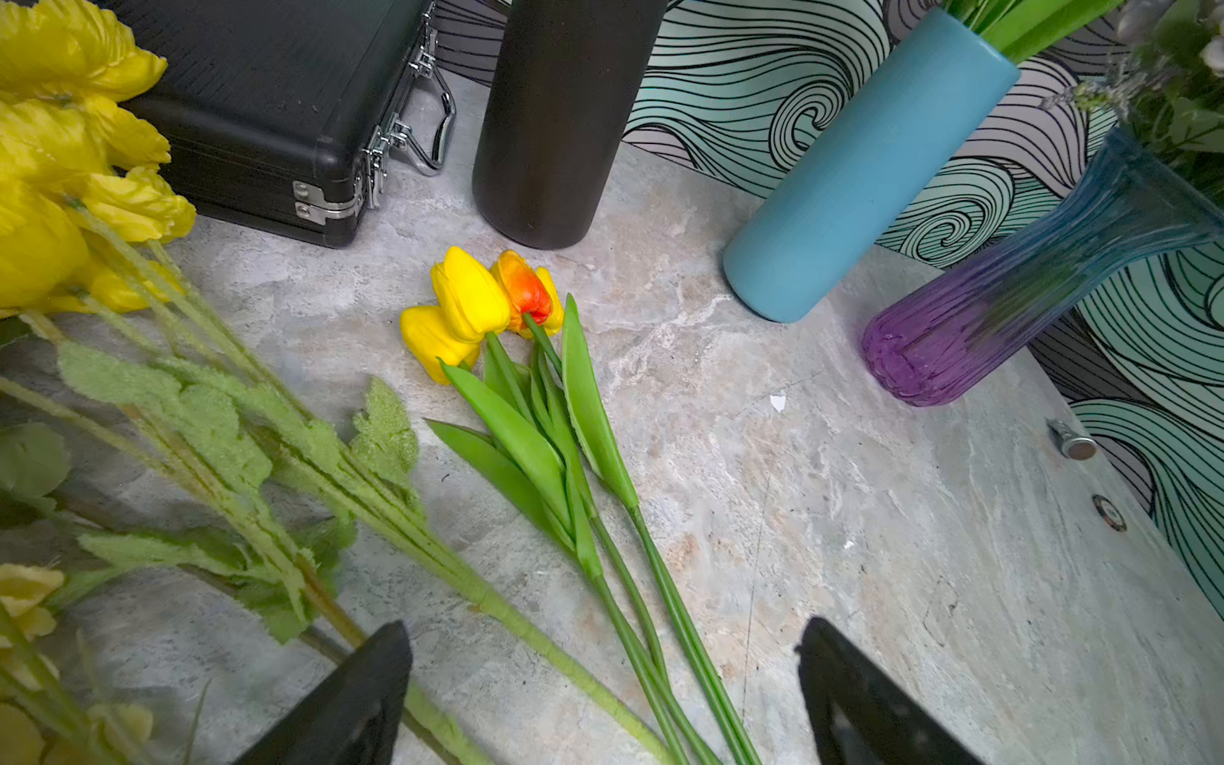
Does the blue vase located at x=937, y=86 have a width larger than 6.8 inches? No
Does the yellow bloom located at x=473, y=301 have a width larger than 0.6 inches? Yes
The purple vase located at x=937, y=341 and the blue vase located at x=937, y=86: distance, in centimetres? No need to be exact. Roughly 21 centimetres.
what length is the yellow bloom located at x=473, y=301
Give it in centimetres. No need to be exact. Looks like 4 centimetres.
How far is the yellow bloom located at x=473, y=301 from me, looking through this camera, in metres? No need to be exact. Estimated at 0.22 metres.
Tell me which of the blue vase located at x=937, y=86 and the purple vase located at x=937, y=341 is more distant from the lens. The purple vase, by depth.
